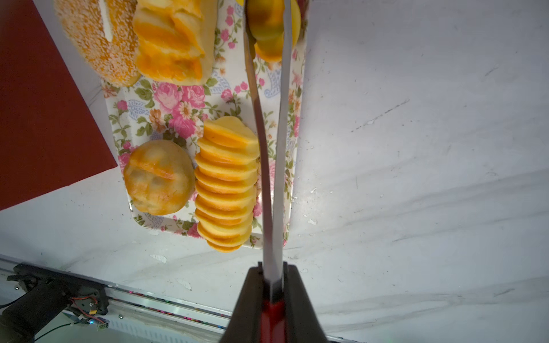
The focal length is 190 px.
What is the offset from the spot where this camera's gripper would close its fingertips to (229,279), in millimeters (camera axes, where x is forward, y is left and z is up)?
(198, 64, -108)

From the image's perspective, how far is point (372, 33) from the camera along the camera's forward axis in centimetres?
16.6

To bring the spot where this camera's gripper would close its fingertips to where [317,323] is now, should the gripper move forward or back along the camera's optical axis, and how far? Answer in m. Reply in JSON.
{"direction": "back", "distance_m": 0.040}

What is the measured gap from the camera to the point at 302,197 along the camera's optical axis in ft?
0.75

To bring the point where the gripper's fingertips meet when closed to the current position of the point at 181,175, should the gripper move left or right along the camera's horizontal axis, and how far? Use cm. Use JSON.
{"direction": "left", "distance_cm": 9.8}

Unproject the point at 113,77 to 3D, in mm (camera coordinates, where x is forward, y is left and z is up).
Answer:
(186, 152, 81)

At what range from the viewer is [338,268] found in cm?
25.1

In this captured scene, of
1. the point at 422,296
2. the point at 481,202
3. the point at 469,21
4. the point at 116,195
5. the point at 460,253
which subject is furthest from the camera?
the point at 116,195

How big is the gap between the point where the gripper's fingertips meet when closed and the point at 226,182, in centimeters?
11.2

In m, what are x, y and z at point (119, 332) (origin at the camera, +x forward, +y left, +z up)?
(0.403, 0.319, -0.322)

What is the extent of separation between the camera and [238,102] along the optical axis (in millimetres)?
203

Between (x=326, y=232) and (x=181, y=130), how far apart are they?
0.21m

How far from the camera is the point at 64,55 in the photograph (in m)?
0.22

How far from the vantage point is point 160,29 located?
0.15 m

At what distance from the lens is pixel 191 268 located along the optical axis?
301 mm

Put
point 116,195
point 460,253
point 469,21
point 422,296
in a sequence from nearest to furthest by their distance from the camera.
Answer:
point 469,21, point 460,253, point 422,296, point 116,195

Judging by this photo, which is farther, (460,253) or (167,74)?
(460,253)

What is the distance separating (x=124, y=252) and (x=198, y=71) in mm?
312

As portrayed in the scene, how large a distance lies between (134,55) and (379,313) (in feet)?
1.32

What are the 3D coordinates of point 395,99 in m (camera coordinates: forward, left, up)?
(0.179, -0.116, 0.060)

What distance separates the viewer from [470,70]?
0.16m

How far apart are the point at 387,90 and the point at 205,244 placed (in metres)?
0.28

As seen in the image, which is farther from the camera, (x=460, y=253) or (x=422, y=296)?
(x=422, y=296)

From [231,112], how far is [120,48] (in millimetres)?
105

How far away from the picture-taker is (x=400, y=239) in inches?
8.78

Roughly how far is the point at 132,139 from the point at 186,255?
0.566 feet

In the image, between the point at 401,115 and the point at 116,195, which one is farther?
the point at 116,195
